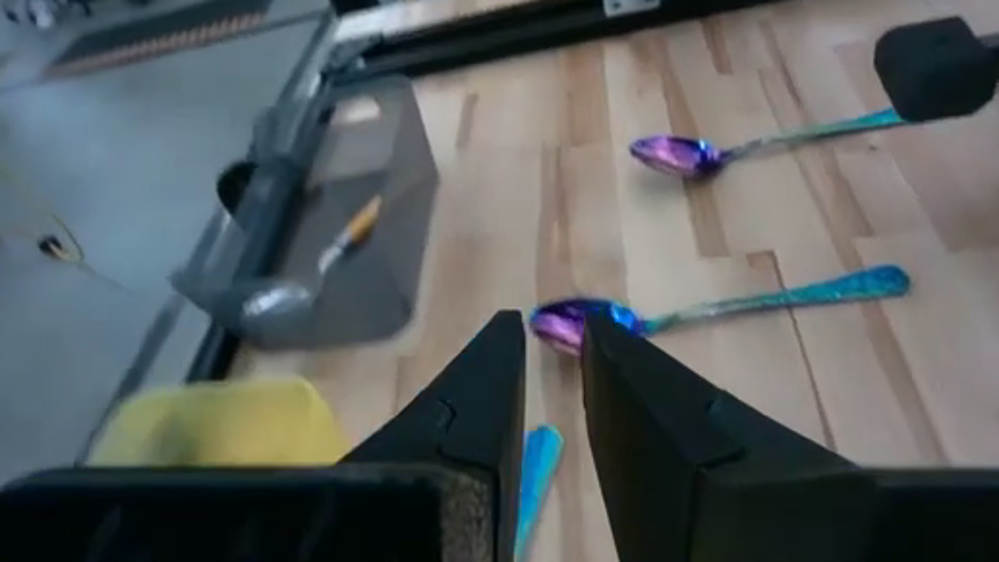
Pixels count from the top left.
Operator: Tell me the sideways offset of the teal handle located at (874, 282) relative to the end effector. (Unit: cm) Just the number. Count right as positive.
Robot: 19.3
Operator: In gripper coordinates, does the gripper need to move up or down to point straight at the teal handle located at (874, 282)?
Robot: down
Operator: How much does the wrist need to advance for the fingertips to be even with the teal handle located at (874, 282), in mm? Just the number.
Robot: 210
